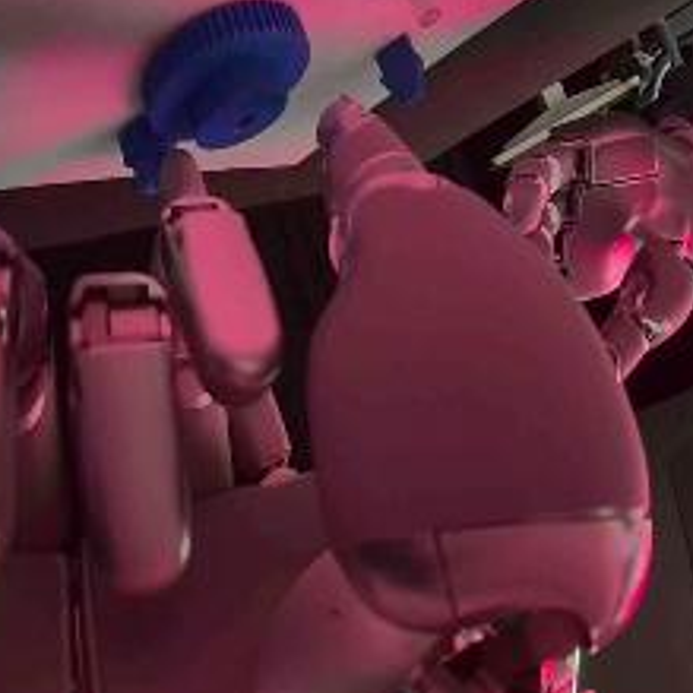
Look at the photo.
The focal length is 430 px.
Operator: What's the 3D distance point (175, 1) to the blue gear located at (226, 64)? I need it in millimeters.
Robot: 23 millimeters
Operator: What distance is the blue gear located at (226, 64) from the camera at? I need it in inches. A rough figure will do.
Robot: 4 inches
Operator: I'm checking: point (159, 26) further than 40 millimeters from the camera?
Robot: yes
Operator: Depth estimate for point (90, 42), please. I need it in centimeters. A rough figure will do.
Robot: 9 centimeters
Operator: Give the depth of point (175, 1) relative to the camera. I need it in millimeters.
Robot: 90 millimeters
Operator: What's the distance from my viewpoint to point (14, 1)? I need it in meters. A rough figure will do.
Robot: 0.06 meters
